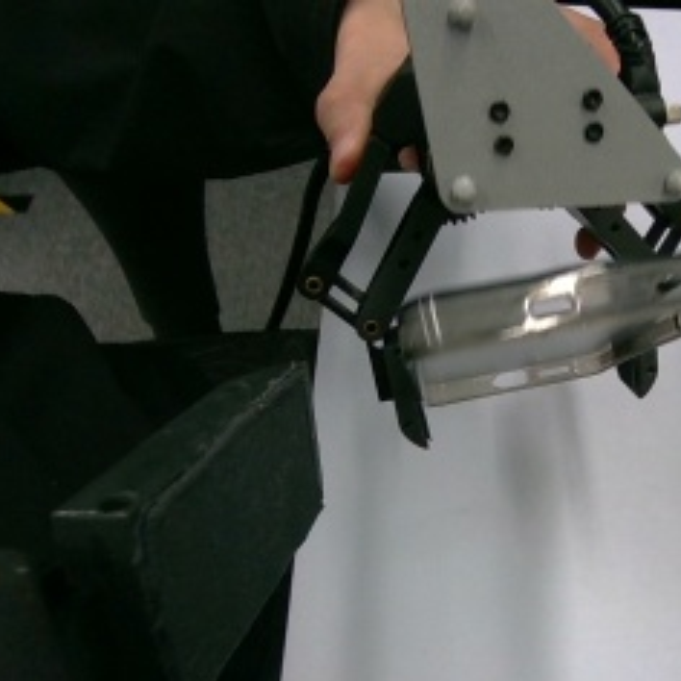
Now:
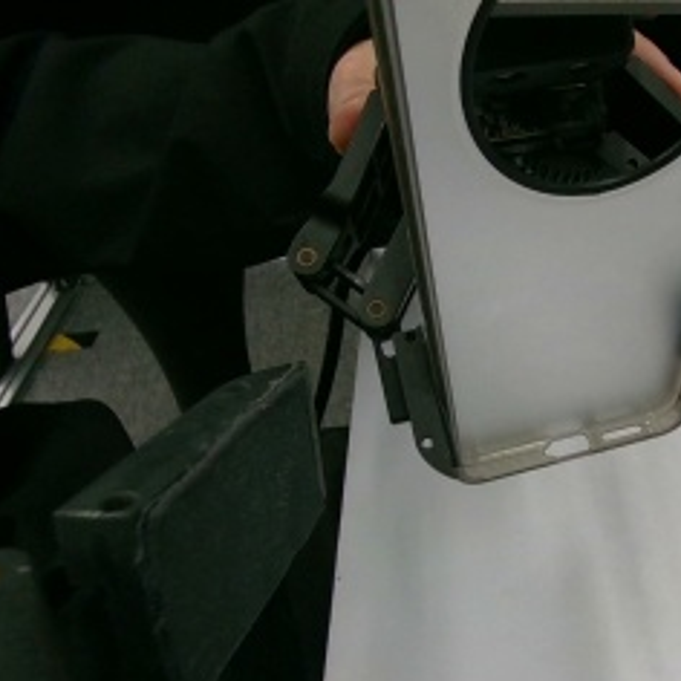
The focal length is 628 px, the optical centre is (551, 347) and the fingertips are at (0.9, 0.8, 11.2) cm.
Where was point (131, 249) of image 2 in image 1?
[107, 156]
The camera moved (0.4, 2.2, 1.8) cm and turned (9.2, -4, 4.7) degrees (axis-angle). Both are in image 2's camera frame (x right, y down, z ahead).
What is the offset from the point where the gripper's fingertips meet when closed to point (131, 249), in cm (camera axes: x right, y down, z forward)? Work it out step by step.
Same point in image 1: (107, 156)
Lens distortion: small
With the camera's turn undone = (107, 156) rotated by (-9.2, 4, -4.7) degrees = (172, 300)
Parallax in y = 300 - 249 = 51 px
Pixels from centre = 300 - 347 = -47 px
Depth = (focal length * move down - pixels from centre * move ahead) / parallax = (628 * 2.2 - (-47) * 1.8) / 51 = (1381.6 - (-84.6)) / 51 = 1466.2 / 51 = 28.7 cm
Right of the camera: about -19.4 cm
Down from the camera: about -4.5 cm
Offset = (right, down, depth) - fingertips = (-19.4, -4.5, 28.7) - (0.9, 0.8, 11.2) = (-20.3, -5.3, 17.5) cm
Is that point where the fingertips would close? no
